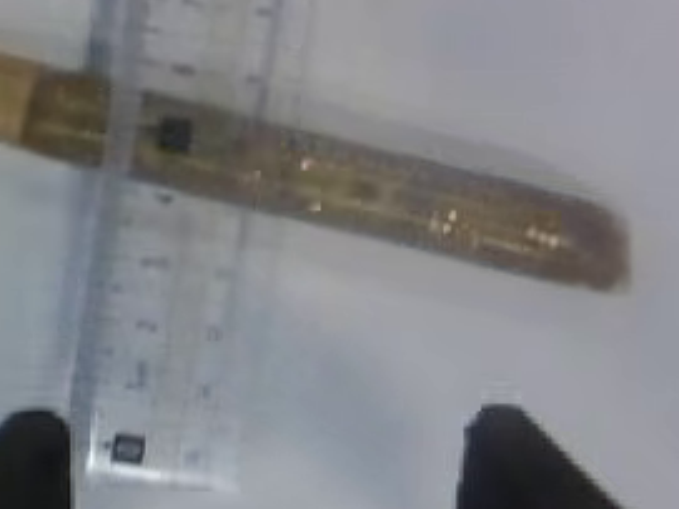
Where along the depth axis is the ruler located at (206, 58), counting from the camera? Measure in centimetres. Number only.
20
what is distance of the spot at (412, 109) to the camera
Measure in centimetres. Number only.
20
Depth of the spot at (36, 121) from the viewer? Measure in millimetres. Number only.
189
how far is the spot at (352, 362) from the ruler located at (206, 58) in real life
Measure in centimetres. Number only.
6
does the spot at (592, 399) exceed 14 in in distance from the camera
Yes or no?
No.
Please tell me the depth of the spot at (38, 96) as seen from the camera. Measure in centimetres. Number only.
19
